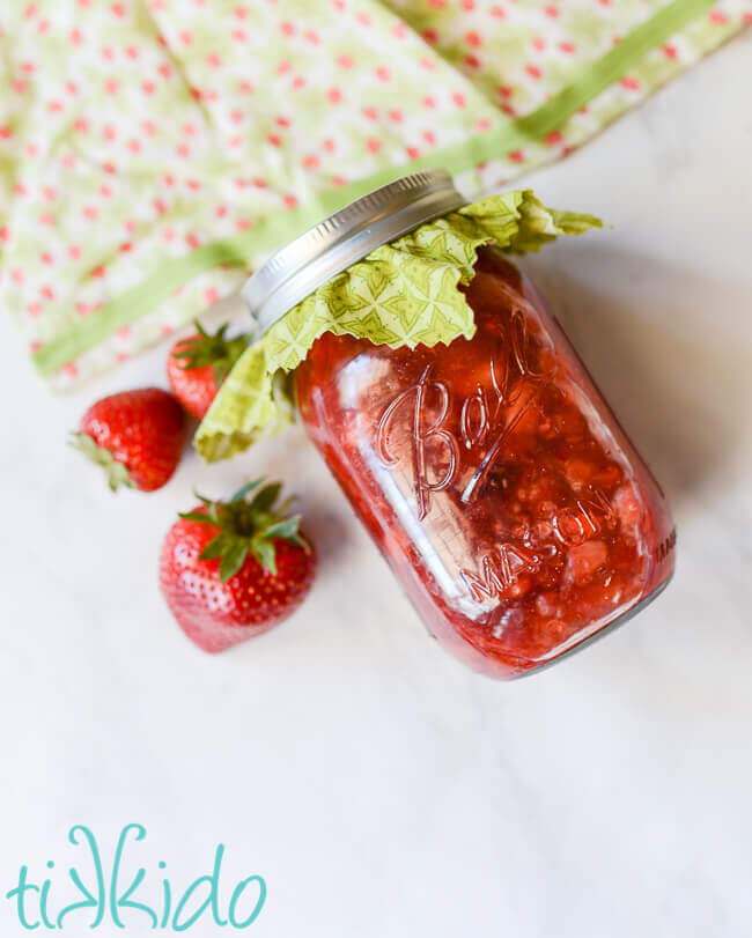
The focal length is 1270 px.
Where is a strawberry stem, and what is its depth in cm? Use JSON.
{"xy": [247, 527], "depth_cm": 39.5}
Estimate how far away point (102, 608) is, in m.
0.419
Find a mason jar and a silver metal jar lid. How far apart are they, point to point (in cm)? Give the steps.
Mason jar: pixel (478, 458), depth ≈ 33.2 cm
Silver metal jar lid: pixel (346, 241), depth ≈ 33.2 cm
Difference across the image ≈ 6.7 cm
Depth difference = 33.2 − 33.2 = 0.0 cm
Straight-line distance = √(difference across the image² + depth difference²) = √(6.7² + 0.0²) = 6.7 cm
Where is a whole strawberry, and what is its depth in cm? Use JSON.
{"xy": [236, 567], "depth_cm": 38.2}
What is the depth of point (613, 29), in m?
0.392
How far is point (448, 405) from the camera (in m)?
0.333
